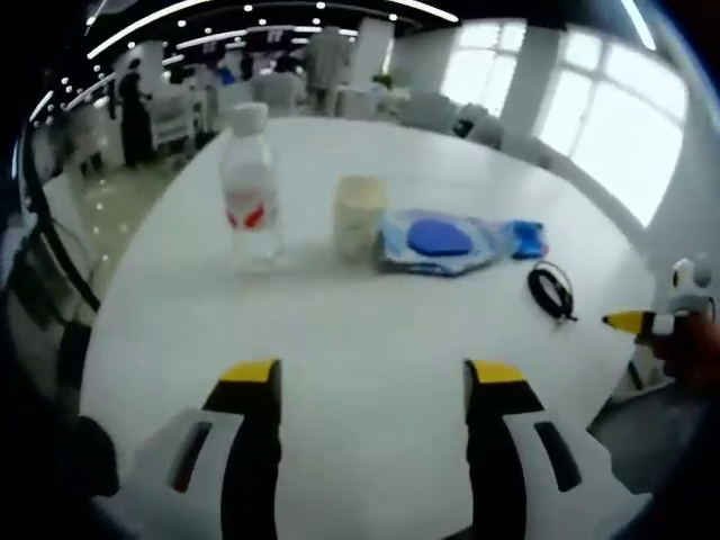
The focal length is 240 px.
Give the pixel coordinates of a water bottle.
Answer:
(249, 191)

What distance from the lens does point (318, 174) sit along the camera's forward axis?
0.442 meters

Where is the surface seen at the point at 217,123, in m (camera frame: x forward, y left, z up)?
(2.616, 2.306, 2.134)

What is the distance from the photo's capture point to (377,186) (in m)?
0.266

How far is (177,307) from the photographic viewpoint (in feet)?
0.624

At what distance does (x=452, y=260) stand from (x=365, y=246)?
12.6 centimetres

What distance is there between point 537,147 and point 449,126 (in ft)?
3.533

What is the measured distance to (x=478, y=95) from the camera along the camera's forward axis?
8.807ft

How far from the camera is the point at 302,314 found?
223 mm

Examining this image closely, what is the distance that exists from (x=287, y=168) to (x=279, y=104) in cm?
187.6

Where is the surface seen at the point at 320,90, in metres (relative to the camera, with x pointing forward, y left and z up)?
(2.050, 0.535, 1.870)

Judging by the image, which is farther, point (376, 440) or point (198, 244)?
point (198, 244)

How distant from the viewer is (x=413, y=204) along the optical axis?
42.1cm

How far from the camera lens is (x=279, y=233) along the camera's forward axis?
24.0cm

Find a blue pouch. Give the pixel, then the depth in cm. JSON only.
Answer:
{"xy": [444, 240], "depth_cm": 33.3}

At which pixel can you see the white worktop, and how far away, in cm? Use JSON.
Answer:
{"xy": [338, 326], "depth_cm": 22.1}

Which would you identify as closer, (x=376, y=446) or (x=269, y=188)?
(x=376, y=446)

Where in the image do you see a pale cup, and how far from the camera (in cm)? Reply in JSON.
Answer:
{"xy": [360, 217], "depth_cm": 24.5}

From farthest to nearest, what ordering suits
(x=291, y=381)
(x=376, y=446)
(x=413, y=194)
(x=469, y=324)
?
(x=413, y=194), (x=469, y=324), (x=291, y=381), (x=376, y=446)

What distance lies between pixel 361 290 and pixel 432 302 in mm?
82

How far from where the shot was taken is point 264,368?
0.306 feet
